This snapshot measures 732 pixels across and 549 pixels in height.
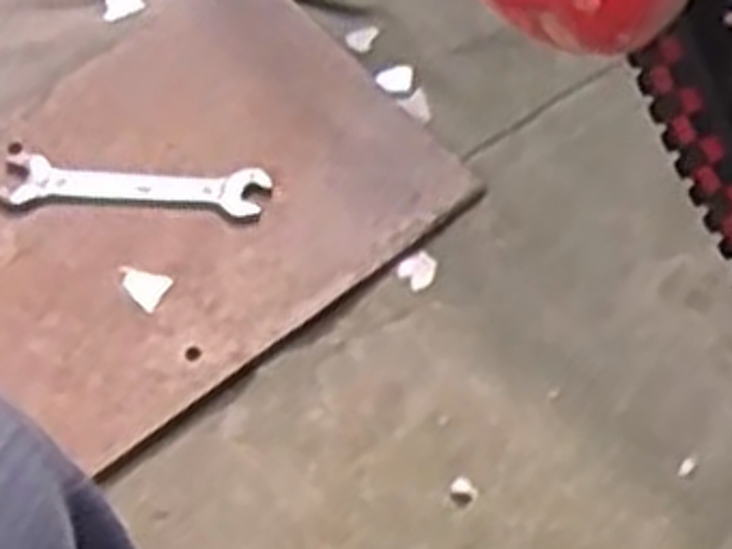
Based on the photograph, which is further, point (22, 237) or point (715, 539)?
point (22, 237)

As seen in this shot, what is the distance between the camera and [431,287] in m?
0.970

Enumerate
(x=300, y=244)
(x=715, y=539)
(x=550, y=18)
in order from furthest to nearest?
1. (x=300, y=244)
2. (x=715, y=539)
3. (x=550, y=18)

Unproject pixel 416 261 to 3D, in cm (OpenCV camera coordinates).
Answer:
(3.3, -0.8, 97.8)

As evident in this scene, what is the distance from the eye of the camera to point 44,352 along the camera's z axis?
3.143 feet

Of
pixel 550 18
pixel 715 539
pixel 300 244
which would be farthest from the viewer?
pixel 300 244

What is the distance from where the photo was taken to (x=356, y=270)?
976 millimetres

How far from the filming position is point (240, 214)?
0.994 m

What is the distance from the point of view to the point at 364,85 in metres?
1.034

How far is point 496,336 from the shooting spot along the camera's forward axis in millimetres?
949

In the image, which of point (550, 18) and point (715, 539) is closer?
point (550, 18)

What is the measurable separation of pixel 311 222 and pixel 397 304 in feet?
0.262

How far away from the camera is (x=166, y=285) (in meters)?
0.979

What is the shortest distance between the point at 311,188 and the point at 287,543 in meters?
0.239

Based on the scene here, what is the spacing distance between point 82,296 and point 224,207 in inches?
4.18

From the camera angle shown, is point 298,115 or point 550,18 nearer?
point 550,18

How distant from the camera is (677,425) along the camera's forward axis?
2.982ft

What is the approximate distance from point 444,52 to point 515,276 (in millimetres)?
175

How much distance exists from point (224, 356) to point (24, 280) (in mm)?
140

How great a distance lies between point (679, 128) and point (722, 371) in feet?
0.970

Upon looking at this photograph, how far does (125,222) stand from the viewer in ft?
3.271

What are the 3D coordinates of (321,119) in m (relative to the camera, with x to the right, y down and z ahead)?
(-0.028, -0.103, 1.020)

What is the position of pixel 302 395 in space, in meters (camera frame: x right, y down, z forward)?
(-0.039, 0.075, 0.945)
